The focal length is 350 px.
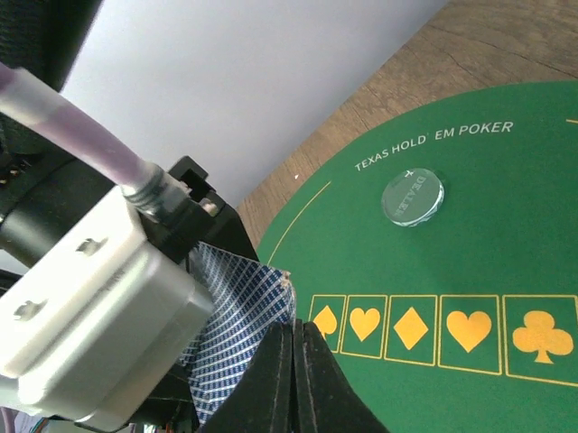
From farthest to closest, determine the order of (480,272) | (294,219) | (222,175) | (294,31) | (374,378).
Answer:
(222,175) > (294,31) > (294,219) > (374,378) > (480,272)

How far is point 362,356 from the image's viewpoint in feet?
1.02

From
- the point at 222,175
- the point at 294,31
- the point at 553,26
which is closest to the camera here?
the point at 553,26

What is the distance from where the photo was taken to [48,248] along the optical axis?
0.449ft

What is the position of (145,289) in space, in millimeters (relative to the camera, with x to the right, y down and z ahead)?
(-33, 17, 82)

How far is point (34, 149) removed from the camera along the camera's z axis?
14.0cm

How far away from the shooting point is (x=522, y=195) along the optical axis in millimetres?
279

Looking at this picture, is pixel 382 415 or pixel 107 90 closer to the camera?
pixel 382 415

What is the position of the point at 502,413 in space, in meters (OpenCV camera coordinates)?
(0.140, 0.128, 0.227)

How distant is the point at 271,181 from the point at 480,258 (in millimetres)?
328

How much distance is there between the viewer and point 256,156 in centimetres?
60.9

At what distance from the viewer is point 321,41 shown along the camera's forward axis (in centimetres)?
50.9

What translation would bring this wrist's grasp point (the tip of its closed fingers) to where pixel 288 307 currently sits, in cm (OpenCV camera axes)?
(-0.1, -0.9, 0.3)

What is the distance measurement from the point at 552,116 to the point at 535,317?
17.0 cm

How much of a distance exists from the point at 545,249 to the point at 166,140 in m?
0.50

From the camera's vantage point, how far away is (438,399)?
25.5 centimetres

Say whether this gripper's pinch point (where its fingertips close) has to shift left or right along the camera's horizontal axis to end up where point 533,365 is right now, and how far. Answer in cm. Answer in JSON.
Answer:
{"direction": "right", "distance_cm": 15.8}

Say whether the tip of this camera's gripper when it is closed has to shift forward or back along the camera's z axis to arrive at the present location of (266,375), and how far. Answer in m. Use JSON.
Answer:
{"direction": "back", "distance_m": 0.029}

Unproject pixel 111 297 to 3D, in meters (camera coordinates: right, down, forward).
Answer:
(-0.040, 0.019, 0.080)

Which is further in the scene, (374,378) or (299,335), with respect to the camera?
(374,378)

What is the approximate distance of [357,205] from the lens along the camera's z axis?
395 mm

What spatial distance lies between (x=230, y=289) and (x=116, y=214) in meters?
0.05

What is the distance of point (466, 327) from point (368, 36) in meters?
0.44

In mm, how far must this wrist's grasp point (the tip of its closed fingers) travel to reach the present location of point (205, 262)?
61

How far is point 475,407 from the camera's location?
238mm

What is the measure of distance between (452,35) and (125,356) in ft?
1.57
